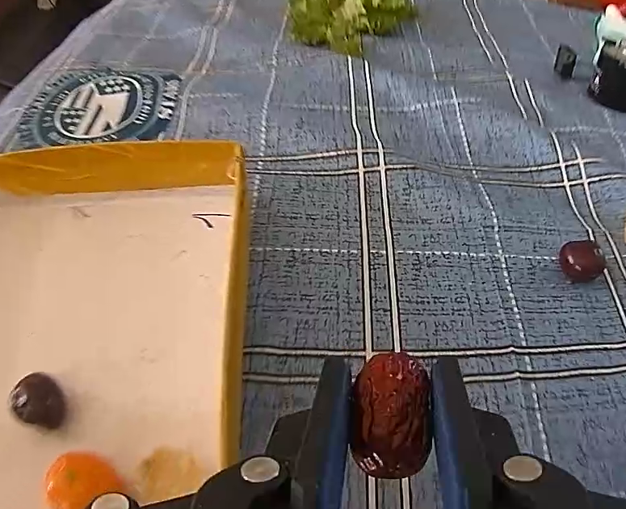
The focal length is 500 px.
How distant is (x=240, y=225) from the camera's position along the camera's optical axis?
0.835ft

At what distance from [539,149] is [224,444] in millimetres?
300

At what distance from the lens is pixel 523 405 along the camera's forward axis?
21.7cm

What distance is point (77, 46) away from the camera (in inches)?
18.45

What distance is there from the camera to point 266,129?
0.36 meters

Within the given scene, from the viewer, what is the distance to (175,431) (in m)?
0.21

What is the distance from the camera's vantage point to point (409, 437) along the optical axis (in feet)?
0.34

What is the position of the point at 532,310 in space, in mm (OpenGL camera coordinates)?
(121, -32, -256)

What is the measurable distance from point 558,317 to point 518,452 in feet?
0.65

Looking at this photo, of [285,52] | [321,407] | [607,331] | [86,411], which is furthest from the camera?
[285,52]

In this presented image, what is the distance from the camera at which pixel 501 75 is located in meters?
0.42

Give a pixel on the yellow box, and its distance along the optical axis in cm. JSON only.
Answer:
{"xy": [233, 266], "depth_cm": 22.6}

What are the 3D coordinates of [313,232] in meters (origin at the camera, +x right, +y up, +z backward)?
(0.000, 0.013, -0.299)

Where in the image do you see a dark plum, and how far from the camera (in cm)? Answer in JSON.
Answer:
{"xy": [36, 399], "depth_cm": 19.8}

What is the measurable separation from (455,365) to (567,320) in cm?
17.7

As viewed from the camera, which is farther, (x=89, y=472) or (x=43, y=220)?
(x=43, y=220)

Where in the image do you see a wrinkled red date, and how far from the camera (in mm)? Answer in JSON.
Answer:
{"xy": [392, 415], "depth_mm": 106}

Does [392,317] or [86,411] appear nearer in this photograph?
[86,411]

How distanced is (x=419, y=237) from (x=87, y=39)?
0.43 meters

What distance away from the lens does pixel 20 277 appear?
268 millimetres
